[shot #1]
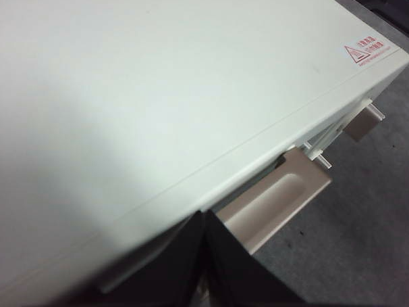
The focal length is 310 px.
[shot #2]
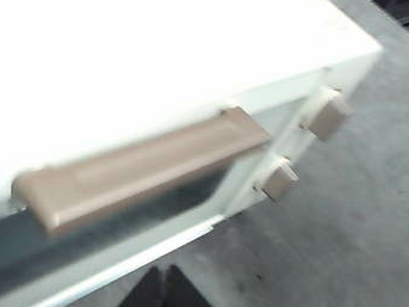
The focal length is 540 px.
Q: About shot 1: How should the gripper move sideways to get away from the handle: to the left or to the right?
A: Left.
